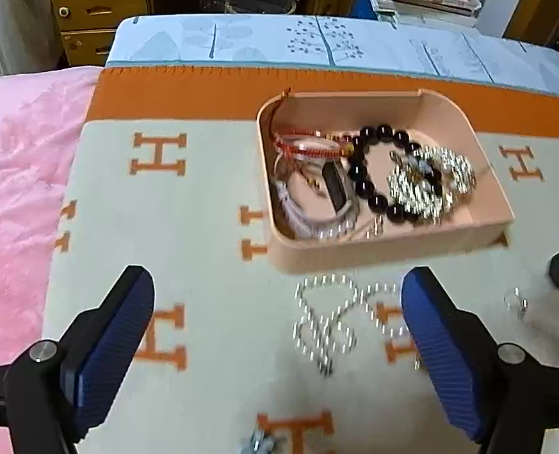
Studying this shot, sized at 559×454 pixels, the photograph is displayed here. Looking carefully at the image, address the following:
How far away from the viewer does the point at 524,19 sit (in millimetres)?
766

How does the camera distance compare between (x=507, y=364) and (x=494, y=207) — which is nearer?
(x=507, y=364)

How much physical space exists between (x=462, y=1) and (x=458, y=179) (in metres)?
0.692

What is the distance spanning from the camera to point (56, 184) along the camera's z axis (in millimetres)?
436

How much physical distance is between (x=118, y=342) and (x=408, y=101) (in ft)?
0.979

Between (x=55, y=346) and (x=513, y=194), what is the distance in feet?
1.207

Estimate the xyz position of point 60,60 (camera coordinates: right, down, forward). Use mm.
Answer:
(-789, -570, 1159)

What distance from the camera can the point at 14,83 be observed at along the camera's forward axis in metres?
0.505

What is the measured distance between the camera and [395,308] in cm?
26.3

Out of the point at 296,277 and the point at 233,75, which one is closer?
the point at 296,277

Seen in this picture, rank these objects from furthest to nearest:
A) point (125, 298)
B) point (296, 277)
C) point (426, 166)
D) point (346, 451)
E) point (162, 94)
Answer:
point (162, 94)
point (426, 166)
point (296, 277)
point (346, 451)
point (125, 298)

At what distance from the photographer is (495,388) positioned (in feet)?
0.230

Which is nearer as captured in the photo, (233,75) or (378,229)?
(378,229)

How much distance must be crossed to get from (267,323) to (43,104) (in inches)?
18.48

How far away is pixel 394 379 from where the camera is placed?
239 millimetres

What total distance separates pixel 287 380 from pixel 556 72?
0.555 m

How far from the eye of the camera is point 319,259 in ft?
0.827

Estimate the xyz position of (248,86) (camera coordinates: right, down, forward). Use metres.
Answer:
(-0.030, -0.132, 0.355)

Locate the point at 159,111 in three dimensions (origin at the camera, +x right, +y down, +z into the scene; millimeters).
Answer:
(-108, -101, 331)

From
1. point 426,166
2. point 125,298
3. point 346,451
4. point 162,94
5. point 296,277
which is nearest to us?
point 125,298

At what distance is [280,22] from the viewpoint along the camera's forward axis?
0.421 metres

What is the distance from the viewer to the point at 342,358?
244 millimetres

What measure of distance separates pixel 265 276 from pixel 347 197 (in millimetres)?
80
